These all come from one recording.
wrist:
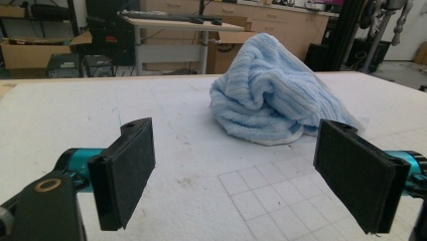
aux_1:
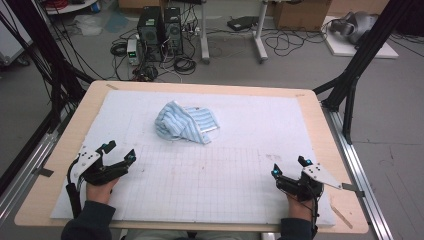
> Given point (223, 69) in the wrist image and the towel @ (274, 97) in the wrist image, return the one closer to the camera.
the towel @ (274, 97) in the wrist image
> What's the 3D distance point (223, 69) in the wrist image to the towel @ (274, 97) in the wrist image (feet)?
7.9 ft
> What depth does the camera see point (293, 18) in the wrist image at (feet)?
9.2 ft
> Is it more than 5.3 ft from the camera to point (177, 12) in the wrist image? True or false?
true
